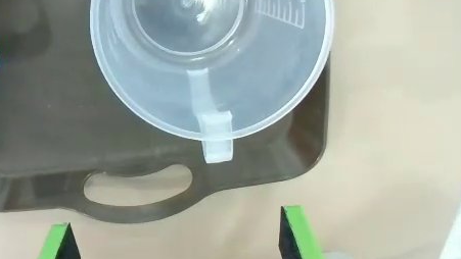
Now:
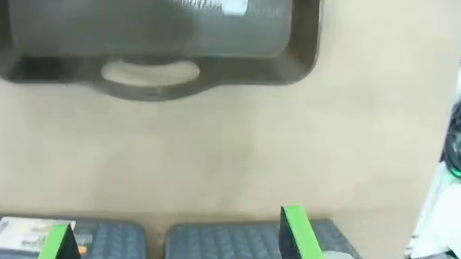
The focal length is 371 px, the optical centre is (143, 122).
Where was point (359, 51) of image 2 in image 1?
[372, 116]
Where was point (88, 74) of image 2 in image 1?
[70, 199]
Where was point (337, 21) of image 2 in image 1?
[346, 90]
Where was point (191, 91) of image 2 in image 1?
[183, 207]
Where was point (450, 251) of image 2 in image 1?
out of view
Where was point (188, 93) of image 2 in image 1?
[180, 209]
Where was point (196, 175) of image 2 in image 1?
out of view
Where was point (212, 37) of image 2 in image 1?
hidden
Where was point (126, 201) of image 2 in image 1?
out of view
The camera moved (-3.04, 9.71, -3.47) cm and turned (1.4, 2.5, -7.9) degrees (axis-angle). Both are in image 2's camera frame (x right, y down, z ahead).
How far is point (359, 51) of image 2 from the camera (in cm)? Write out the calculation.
Match in image 1: (372, 116)
Lens distortion: too large to triangulate
Estimated depth ≈ 31.6 cm
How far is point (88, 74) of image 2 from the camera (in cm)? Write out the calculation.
Match in image 1: (70, 199)
Lens distortion: small
Corrected for the turn = (70, 199) rotated by (-1.4, -2.5, 7.9) degrees = (42, 197)
Parallax in y = 197 − 74 = 123 px
Pixels from centre = 197 − 122 = 75 px
Depth = (focal length × move down − pixels from centre × move ahead) / parallax = (371 × 9.71 − 75 × (-3.47)) / 123 = (3602.41 − (-260.25)) / 123 = 3862.66 / 123 = 31.4 cm
